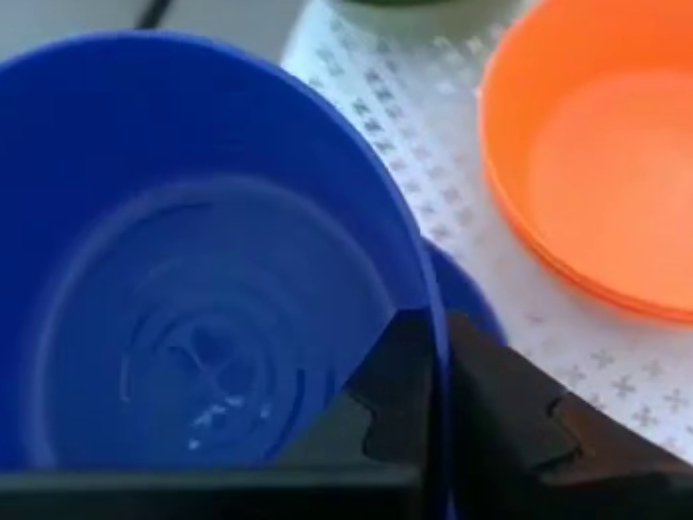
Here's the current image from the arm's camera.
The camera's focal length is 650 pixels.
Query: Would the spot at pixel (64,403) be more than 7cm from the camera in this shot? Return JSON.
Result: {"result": true}
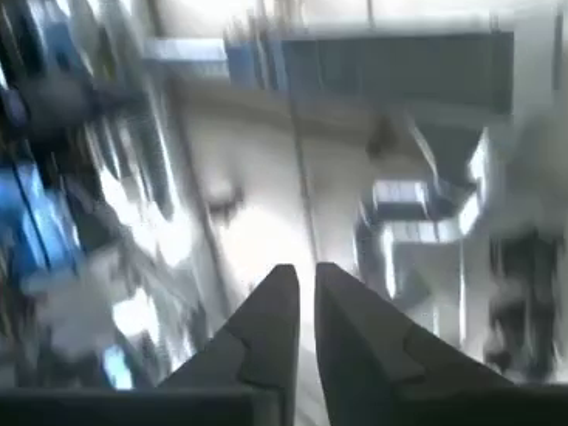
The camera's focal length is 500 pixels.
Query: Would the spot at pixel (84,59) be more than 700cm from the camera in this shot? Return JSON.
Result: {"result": false}
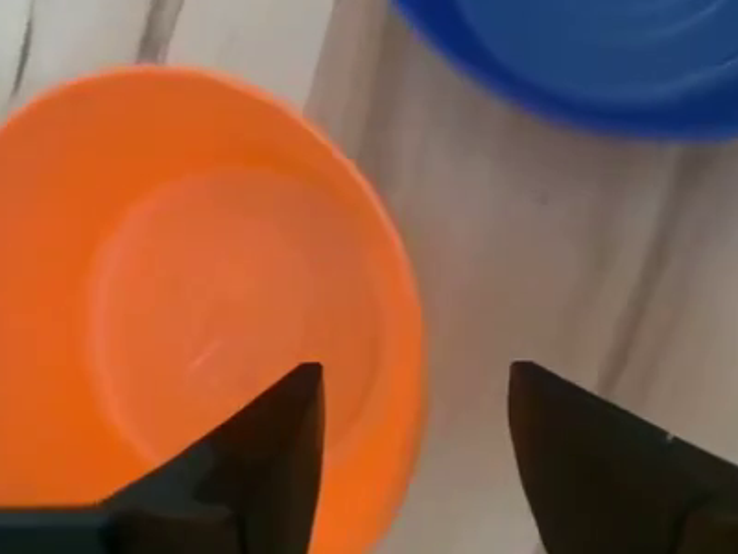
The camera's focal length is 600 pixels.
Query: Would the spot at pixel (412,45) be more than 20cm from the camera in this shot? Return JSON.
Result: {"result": false}
